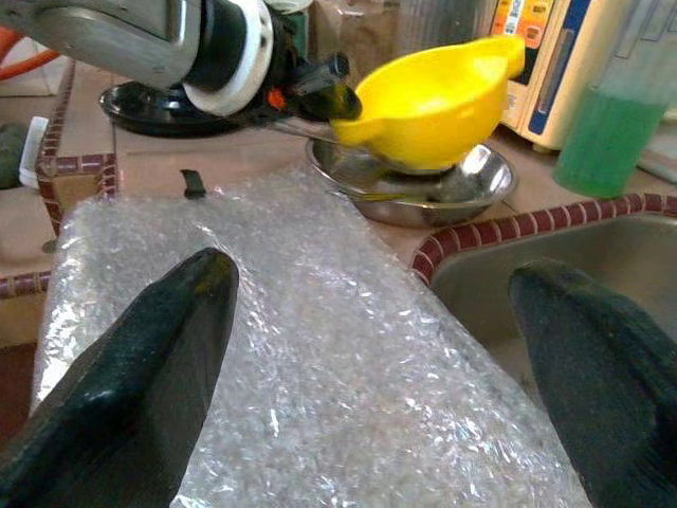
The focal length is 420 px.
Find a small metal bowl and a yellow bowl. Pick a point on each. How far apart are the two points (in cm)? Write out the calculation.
Small metal bowl: at (485, 185), depth ≈ 33.0 cm
Yellow bowl: at (461, 79), depth ≈ 30.7 cm
Offset across the image ≈ 7.8 cm
Depth offset = 33.0 - 30.7 = 2.3 cm
Distance = √(offset across the image² + depth offset²) = √(7.8² + 2.3²) = 8.1 cm
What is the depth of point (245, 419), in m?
0.15
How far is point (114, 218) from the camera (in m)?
0.26
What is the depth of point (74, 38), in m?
0.19
